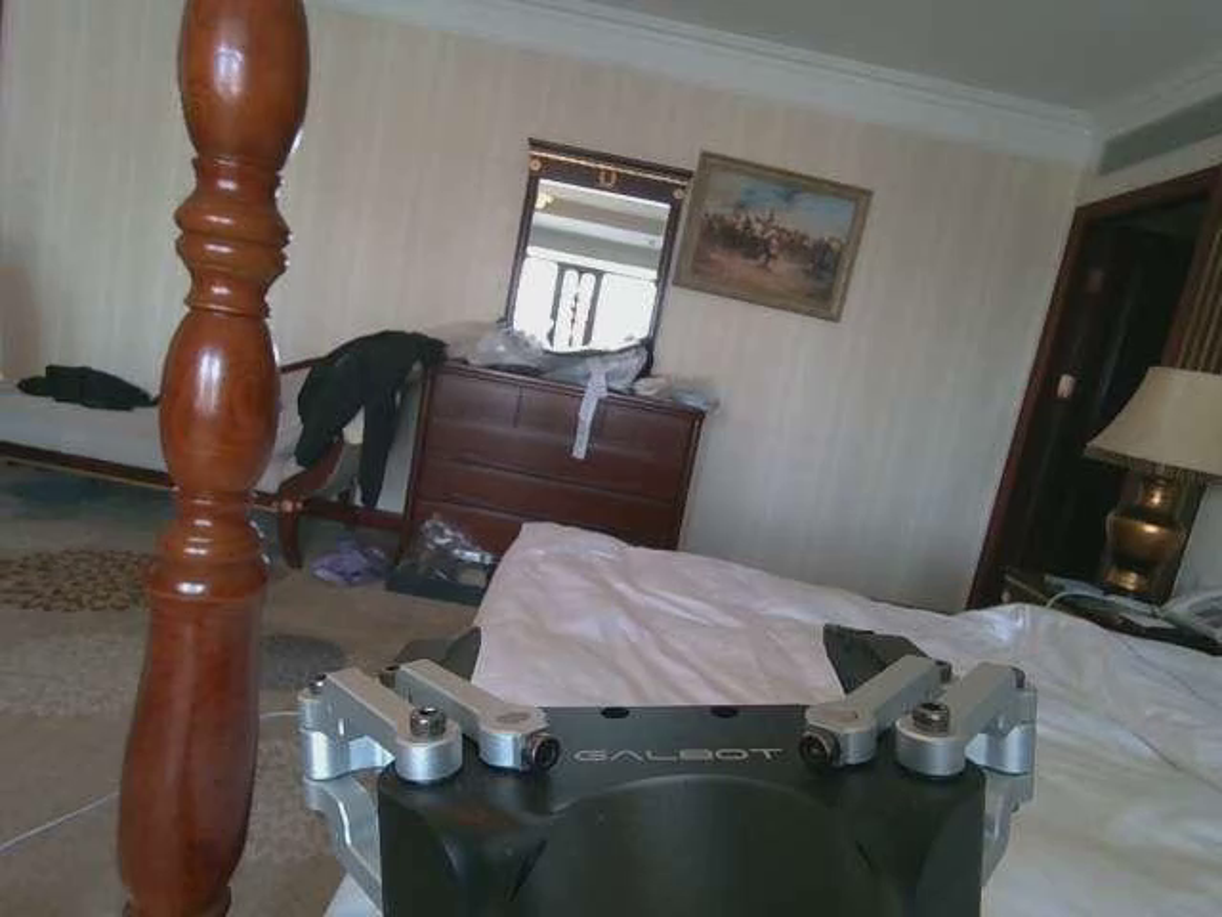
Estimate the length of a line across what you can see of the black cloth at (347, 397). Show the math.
Actual size ~ 38.5 cm
Edge pixels: (308, 378), (396, 420)
Size in the image = sqrt((396 - 308)**2 + (420 - 378)**2) = 98 px
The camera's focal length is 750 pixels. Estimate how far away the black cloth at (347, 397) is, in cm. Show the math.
Distance = focal length * actual size / size in the image = 750 * 38.5 / 98 = 294.6 cm
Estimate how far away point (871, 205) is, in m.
3.507
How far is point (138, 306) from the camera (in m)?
3.503
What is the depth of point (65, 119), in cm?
338.1
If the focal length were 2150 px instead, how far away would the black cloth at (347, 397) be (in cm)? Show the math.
Distance = focal length * actual size / size in the image = 2150 * 38.5 / 98 = 844.6 cm
